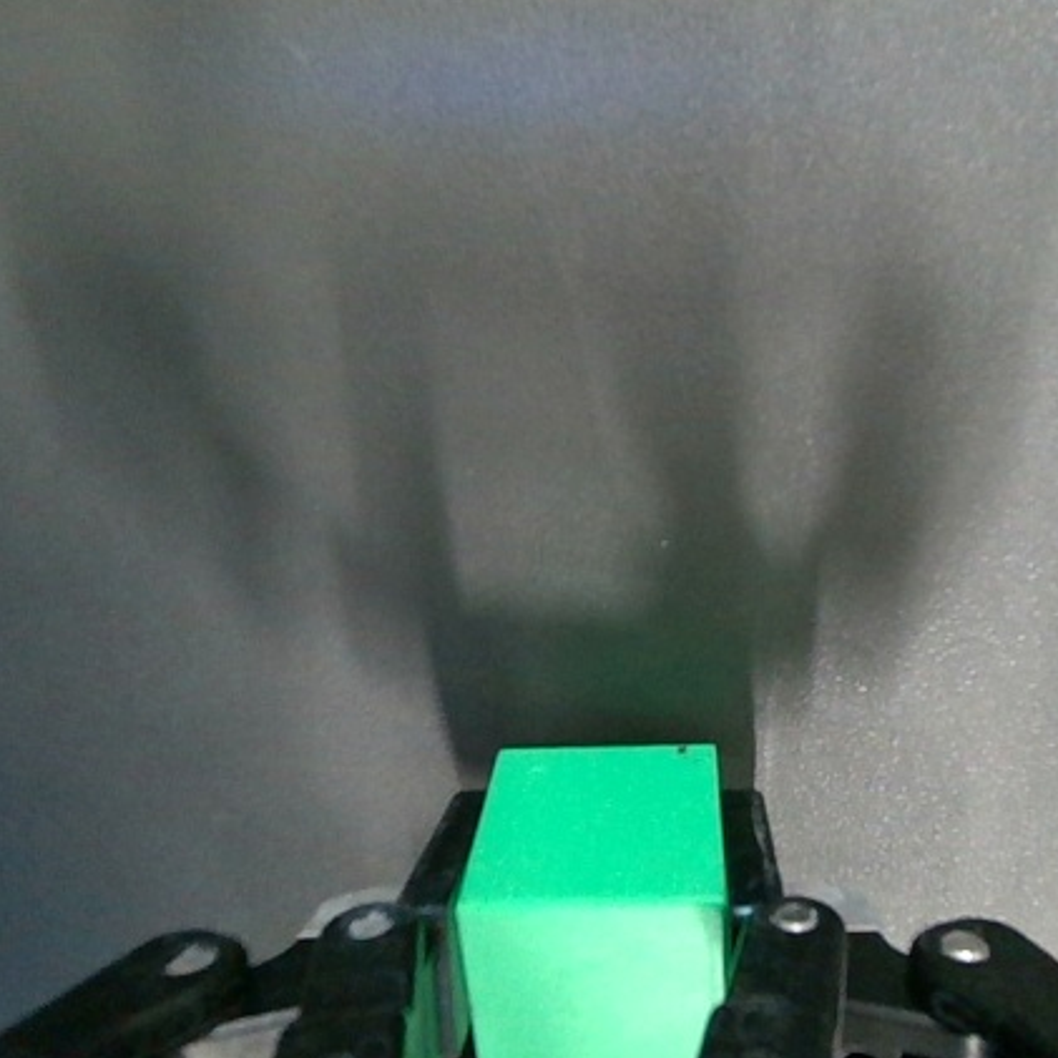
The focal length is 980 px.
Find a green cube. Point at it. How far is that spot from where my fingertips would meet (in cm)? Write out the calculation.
Where the fingertips would meet: pixel (610, 889), depth ≈ 16.4 cm
Green cube: pixel (594, 913), depth ≈ 11.7 cm
Forward = object depth - fingertip depth = 11.7 - 16.4 = -4.7 cm
Right of the fingertips ≈ 0.1 cm
Down from the fingertips ≈ -1.5 cm
Straight-line distance = √(forward² + right² + down²) = √((-4.7)² + 0.1² + (-1.5)²) = 4.9 cm
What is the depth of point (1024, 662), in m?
0.146
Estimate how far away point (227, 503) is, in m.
0.150
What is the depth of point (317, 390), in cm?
14.1
